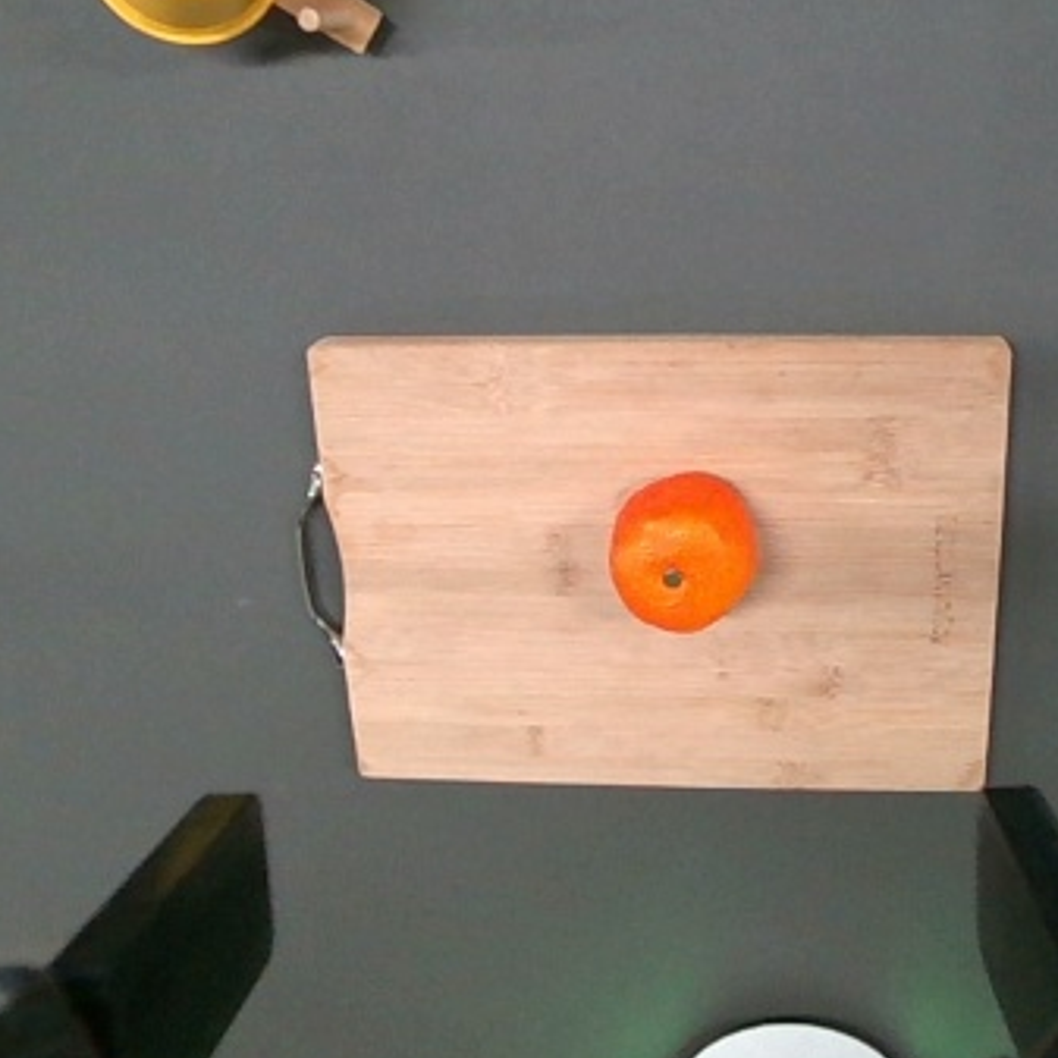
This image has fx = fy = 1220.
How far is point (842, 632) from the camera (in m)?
0.605
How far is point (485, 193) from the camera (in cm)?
56.4
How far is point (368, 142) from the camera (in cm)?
56.1
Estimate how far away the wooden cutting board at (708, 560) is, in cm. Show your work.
Real size ≈ 32.3 cm
Edge pixels: (343, 554), (996, 565)
Apparent size = √((996 - 343)² + (565 - 554)²) = 653 px
Distance = focal length · real size / apparent size = 1220 · 32.3 / 653 = 60.3 cm
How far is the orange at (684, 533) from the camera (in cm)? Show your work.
Real size ≈ 7.4 cm
Edge pixels: (684, 472), (684, 629)
Apparent size = 629 - 472 = 157 px
Distance = focal length · real size / apparent size = 1220 · 7.4 / 157 = 57.5 cm
